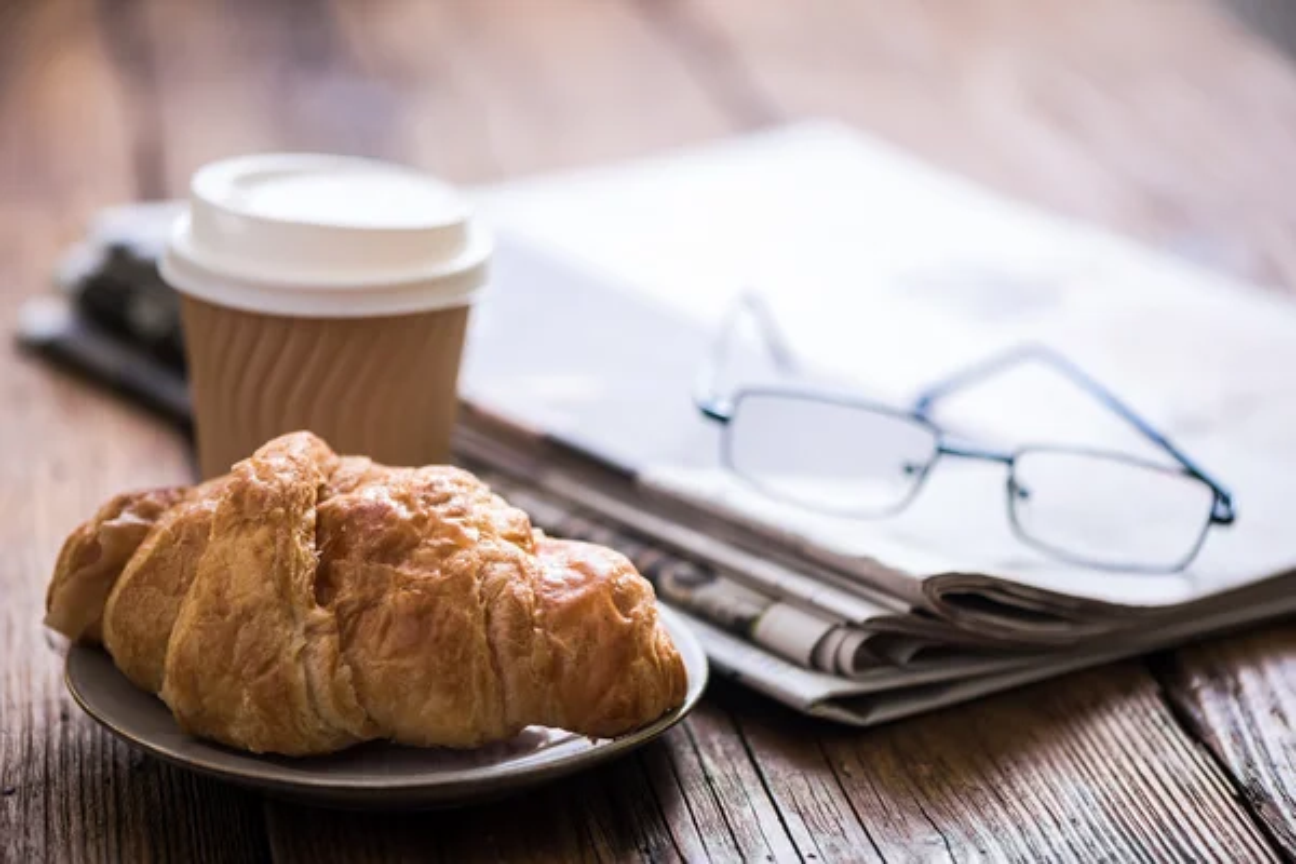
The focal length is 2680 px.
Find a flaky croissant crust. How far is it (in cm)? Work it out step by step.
Pixel: (361, 610)
Endpoints: (55, 571), (677, 653)
Size in pixels = sqrt((677 - 55)^2 + (653 - 571)^2) = 627 px
Actual size ≈ 13.9 cm
Depth = focal length * actual size / size in pixels = 2680 * 13.9 / 627 = 59.4 cm
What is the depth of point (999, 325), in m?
0.934
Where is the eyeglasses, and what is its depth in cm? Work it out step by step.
Pixel: (912, 446)
Endpoints: (696, 398), (1227, 523)
Size in pixels = sqrt((1227 - 696)^2 + (523 - 398)^2) = 546 px
Actual size ≈ 15.8 cm
Depth = focal length * actual size / size in pixels = 2680 * 15.8 / 546 = 77.6 cm
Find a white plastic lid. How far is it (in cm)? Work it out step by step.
Pixel: (322, 240)
Endpoints: (171, 232), (487, 245)
Size in pixels = sqrt((487 - 171)^2 + (245 - 232)^2) = 316 px
Actual size ≈ 8.3 cm
Depth = focal length * actual size / size in pixels = 2680 * 8.3 / 316 = 70.4 cm
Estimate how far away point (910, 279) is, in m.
0.982
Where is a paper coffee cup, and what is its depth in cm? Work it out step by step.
Pixel: (322, 305)
Endpoints: (206, 167), (448, 456)
Size in pixels = sqrt((448 - 206)^2 + (456 - 167)^2) = 377 px
Actual size ≈ 10.1 cm
Depth = focal length * actual size / size in pixels = 2680 * 10.1 / 377 = 71.8 cm
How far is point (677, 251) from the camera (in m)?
0.993
